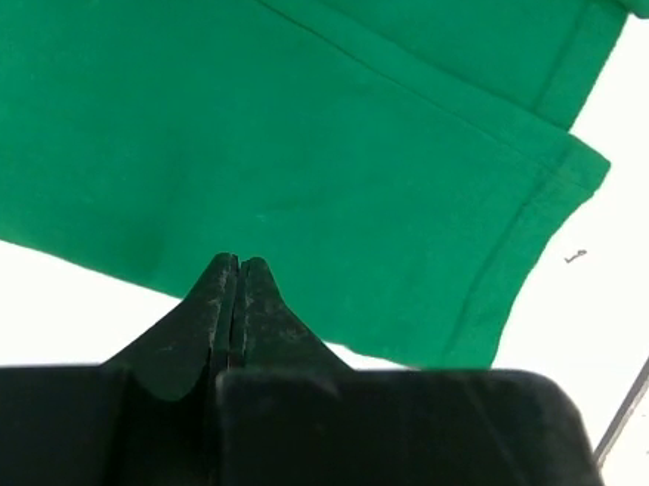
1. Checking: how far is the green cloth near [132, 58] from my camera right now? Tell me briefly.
Around 0.185 meters.
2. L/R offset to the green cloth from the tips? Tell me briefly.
Just about 0.037 meters left.
